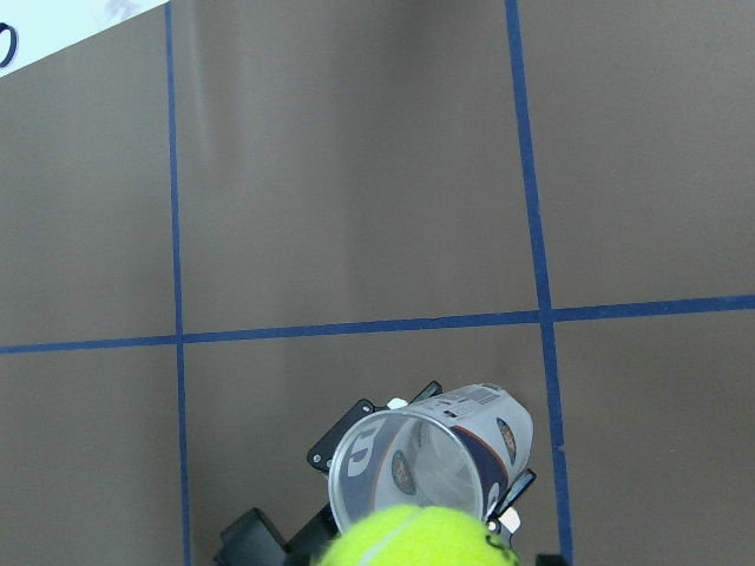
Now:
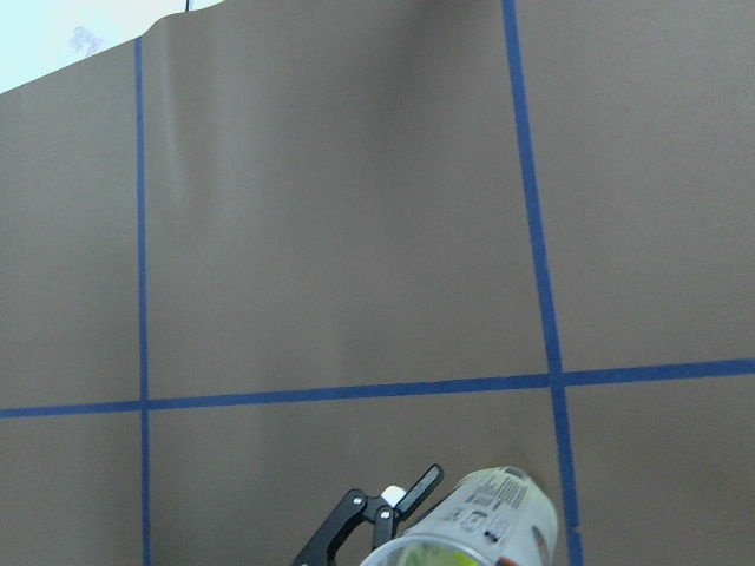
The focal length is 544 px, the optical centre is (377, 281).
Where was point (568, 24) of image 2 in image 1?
out of view
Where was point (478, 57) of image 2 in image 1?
out of view
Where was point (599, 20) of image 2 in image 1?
out of view
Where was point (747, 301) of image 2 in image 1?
out of view
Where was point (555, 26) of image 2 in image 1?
out of view
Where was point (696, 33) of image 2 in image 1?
out of view
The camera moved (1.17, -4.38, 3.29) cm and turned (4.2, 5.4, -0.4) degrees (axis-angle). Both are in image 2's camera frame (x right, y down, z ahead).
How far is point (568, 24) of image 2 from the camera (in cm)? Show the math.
Match in image 1: out of view, so can't triangulate
Depth ≈ 41.9 cm
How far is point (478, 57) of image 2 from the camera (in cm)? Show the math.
Match in image 1: out of view, so can't triangulate
Depth ≈ 44.2 cm
